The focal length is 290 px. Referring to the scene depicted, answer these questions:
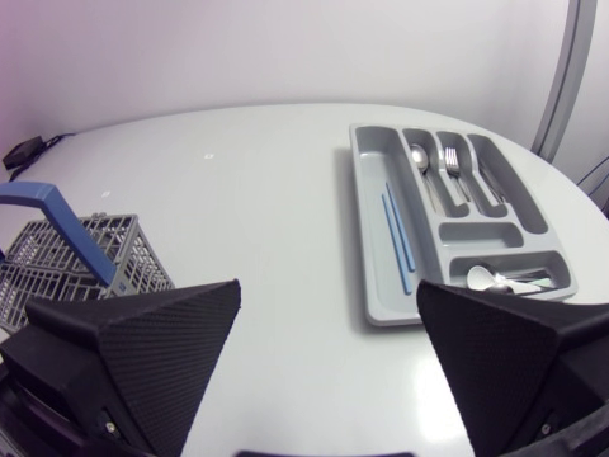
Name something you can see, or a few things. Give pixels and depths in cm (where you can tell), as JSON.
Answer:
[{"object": "spoon", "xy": [418, 158]}, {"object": "fork", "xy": [451, 161], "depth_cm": 46.8}]

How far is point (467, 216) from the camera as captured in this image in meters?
0.323

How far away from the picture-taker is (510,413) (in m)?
0.042

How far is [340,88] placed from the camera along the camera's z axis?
69.8cm

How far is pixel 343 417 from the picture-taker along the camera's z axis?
0.218 meters

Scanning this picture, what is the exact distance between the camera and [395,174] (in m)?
0.461

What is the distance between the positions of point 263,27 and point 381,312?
690mm

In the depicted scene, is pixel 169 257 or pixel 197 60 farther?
pixel 197 60

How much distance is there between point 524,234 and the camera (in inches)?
11.69

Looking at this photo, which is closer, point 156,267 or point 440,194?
point 156,267

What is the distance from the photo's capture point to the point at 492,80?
0.622 metres

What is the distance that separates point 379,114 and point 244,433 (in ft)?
2.246

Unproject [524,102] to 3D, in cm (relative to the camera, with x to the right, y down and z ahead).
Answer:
(68.3, -39.3, 64.5)

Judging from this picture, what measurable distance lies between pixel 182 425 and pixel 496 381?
0.083m

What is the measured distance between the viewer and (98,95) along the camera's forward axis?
2.276ft

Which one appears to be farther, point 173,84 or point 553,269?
point 173,84

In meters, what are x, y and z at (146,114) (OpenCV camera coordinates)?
(-0.503, -0.344, 0.757)
